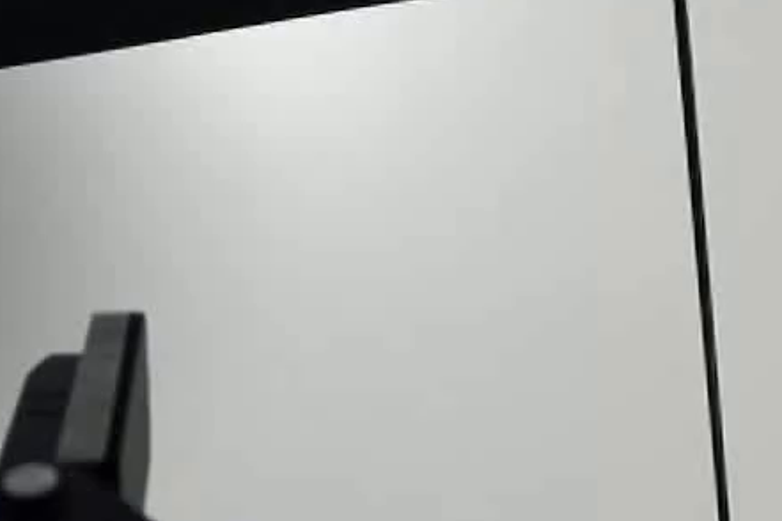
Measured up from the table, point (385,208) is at 0.000 metres.
